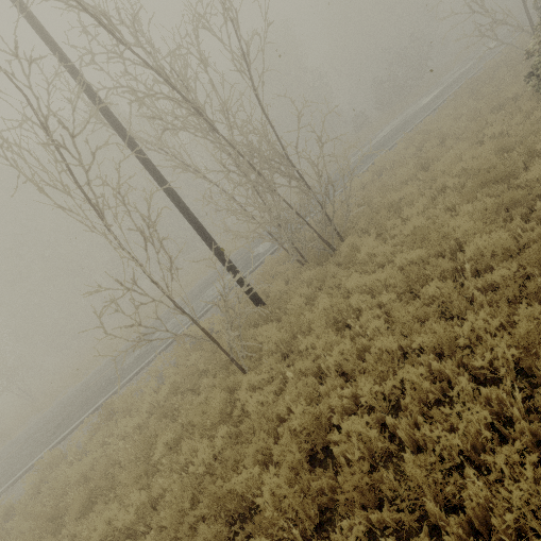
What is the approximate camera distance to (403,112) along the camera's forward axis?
29.2 metres

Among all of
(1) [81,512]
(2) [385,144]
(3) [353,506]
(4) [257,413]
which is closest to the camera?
(3) [353,506]

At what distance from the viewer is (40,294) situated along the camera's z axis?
32.7m

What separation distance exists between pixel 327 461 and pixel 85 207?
102ft

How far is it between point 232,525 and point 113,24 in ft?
31.3

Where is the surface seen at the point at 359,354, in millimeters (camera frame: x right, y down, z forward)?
(1706, 1608, 6322)

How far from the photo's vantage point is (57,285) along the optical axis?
3193 cm

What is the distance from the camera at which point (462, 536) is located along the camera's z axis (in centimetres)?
296

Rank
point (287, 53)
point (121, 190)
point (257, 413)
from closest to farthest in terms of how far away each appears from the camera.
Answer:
1. point (257, 413)
2. point (121, 190)
3. point (287, 53)

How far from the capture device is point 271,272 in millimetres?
13573

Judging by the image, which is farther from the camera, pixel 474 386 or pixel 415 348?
pixel 415 348

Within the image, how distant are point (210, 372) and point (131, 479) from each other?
324 centimetres

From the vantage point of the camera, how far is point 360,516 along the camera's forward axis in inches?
147

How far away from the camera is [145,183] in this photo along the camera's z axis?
32910mm

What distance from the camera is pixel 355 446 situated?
426cm

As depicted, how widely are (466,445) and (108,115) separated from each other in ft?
32.0

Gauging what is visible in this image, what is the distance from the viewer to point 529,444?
322 centimetres

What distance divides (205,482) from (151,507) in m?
1.63

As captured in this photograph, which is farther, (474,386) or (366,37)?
(366,37)

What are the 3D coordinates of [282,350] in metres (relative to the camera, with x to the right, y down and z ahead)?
(0.31, 1.99, 8.34)

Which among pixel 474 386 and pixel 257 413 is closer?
pixel 474 386
